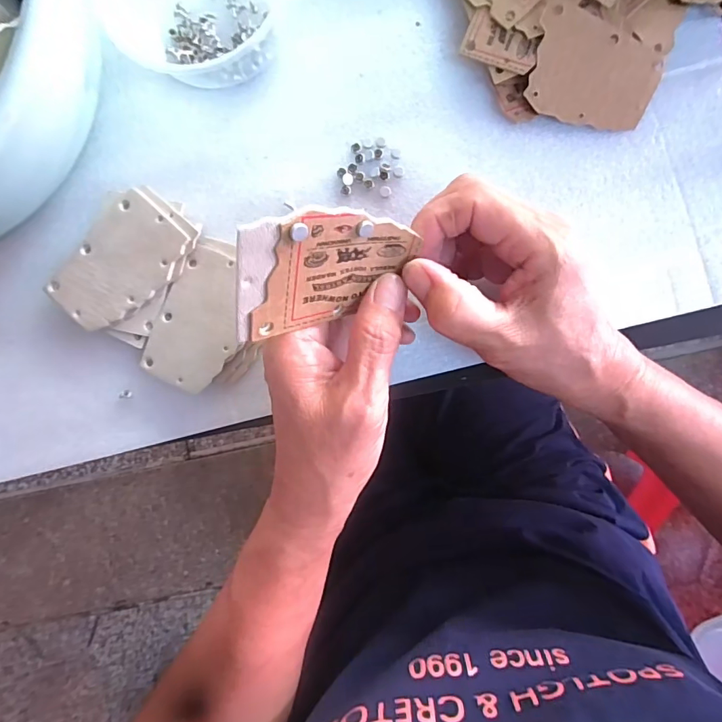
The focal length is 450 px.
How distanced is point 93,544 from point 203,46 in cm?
117.5

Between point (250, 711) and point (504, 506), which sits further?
point (504, 506)

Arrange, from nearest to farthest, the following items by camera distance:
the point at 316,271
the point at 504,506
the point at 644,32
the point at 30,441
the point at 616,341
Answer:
the point at 316,271
the point at 616,341
the point at 644,32
the point at 30,441
the point at 504,506

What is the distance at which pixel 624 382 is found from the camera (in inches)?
8.38

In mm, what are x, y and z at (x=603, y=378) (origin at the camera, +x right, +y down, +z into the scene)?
(116, 8, 211)

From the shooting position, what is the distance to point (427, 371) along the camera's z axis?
277mm

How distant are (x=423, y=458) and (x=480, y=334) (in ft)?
0.90

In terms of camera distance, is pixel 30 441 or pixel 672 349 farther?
pixel 672 349

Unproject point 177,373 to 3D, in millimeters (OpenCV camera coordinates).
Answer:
(-111, 7, 284)

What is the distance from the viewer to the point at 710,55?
253 mm

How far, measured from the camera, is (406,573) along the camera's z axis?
32.3 centimetres

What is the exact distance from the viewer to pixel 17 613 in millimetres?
1172

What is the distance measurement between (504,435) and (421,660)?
0.23m

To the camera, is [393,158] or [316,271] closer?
[316,271]

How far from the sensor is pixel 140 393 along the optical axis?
295mm

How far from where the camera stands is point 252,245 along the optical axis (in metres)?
0.16

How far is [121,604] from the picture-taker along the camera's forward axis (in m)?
1.11

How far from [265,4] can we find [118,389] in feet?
0.85

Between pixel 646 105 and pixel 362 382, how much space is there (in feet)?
0.79

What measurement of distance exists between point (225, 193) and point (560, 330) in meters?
0.22

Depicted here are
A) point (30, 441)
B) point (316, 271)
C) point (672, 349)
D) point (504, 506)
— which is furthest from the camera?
point (672, 349)

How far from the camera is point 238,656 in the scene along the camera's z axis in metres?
0.24

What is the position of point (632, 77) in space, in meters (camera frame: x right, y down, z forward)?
(0.160, -0.166, 0.250)
